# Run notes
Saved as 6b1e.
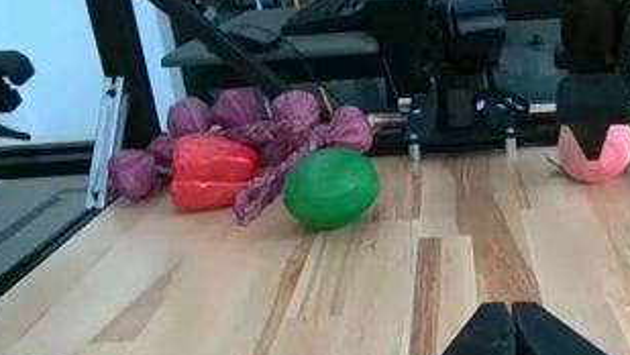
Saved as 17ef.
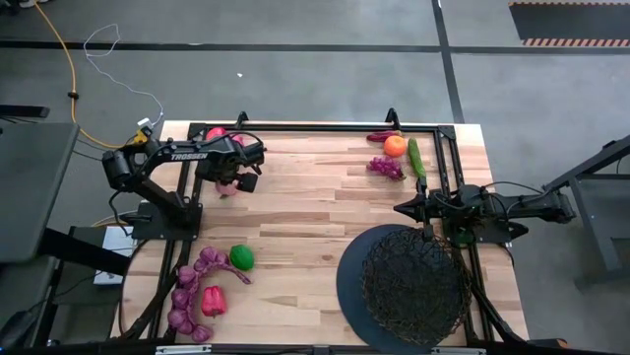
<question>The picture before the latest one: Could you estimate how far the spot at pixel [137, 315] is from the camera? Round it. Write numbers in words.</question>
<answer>Forty-nine centimetres</answer>
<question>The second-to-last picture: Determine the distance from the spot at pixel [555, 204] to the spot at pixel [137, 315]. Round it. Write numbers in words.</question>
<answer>Thirty-five centimetres</answer>
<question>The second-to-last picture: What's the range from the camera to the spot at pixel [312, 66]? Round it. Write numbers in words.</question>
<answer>One hundred twelve centimetres</answer>
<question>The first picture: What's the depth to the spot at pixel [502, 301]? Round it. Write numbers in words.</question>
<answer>Forty-three centimetres</answer>
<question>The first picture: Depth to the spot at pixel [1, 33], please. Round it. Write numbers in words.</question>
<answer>Three hundred twenty-two centimetres</answer>
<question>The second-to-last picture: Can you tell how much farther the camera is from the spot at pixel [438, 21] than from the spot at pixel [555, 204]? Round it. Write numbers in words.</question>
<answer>Fourteen centimetres</answer>
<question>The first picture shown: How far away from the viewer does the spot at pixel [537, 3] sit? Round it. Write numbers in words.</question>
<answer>One hundred five centimetres</answer>
